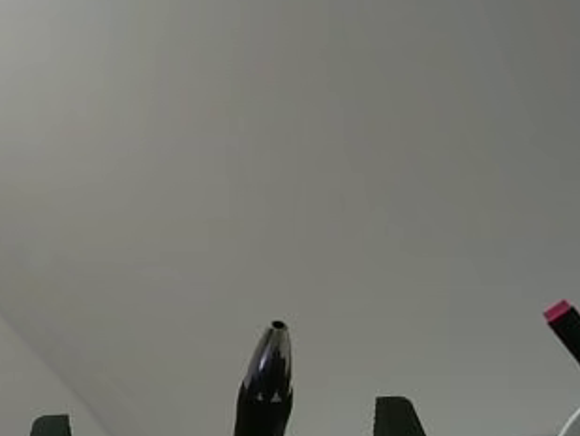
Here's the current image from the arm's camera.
depth at the surface at (520,324) (mm)	511
closer one (the surface at (263,280), the surface at (464,211))	surface at (464,211)
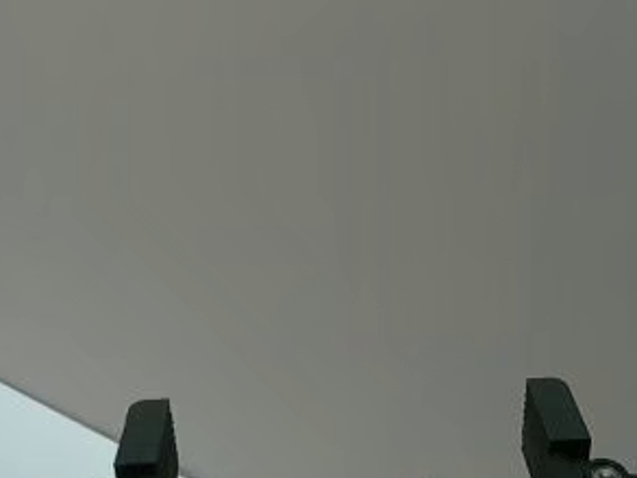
depth at the surface at (216,92) (mm)	385
closer one (the surface at (55,129), the surface at (546,233))	surface at (546,233)
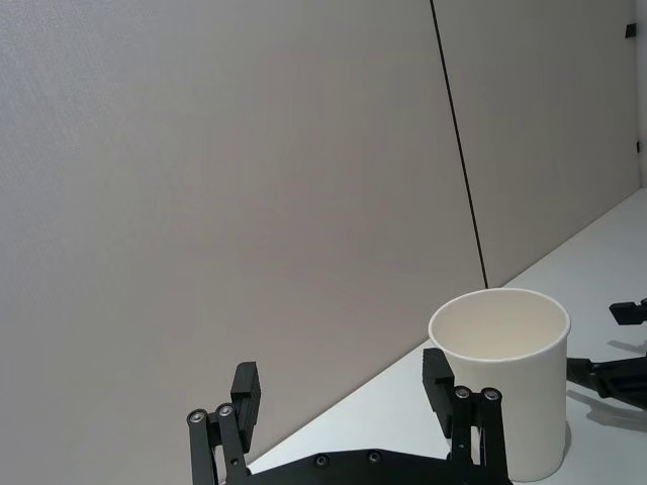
depth at the surface at (21,37) (mm)	249
closer one (the surface at (246,124), the surface at (587,33))	surface at (246,124)
